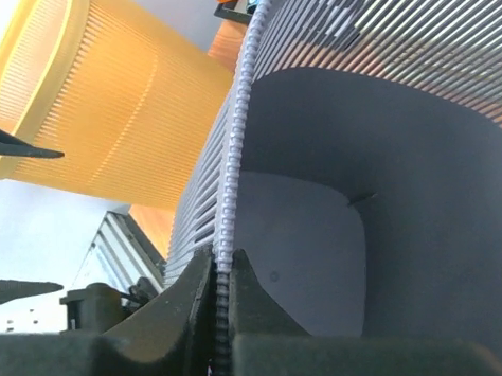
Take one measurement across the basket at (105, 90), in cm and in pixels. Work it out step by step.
Physical size ≈ 21.9 cm
Edge pixels: (59, 187), (140, 8)
Apparent size = √((140 - 59)² + (187 - 8)²) = 196 px
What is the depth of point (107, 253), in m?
0.85
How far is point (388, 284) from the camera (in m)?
0.28
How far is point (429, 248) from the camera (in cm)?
26.9
